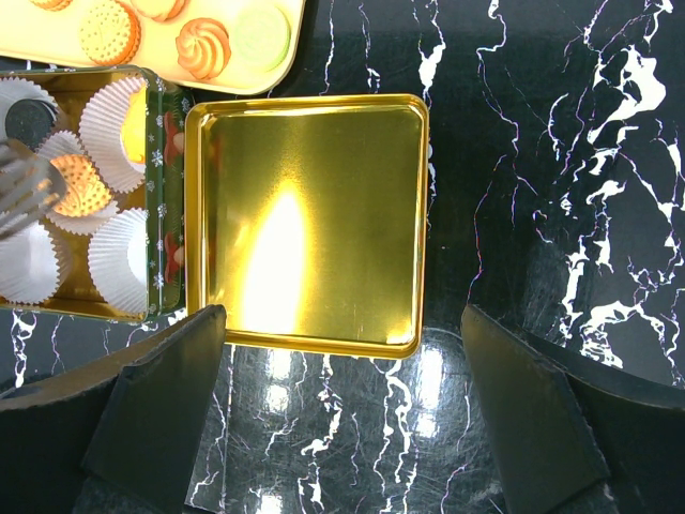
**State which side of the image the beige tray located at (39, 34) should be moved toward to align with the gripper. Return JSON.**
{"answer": "right"}

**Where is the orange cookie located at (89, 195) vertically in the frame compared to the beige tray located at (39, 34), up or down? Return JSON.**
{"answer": "down"}

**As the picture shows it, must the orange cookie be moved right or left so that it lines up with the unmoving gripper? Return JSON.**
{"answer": "right"}

